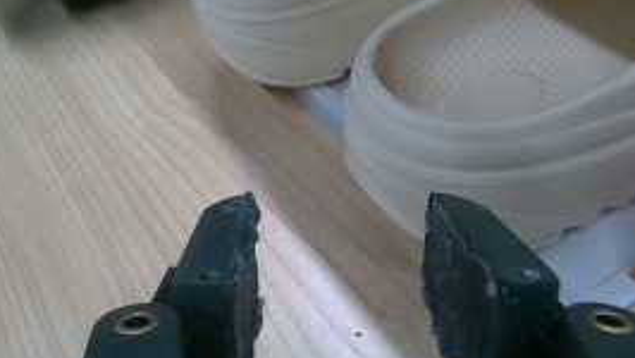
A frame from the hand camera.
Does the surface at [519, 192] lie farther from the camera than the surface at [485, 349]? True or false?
true
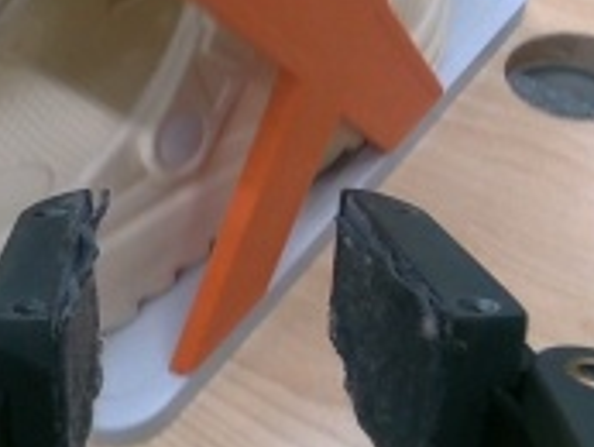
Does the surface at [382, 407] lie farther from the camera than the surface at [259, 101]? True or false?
false
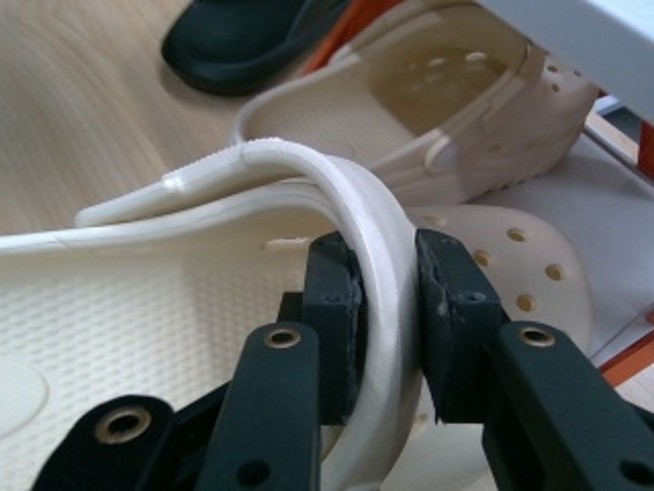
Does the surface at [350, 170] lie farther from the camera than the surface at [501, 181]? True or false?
false
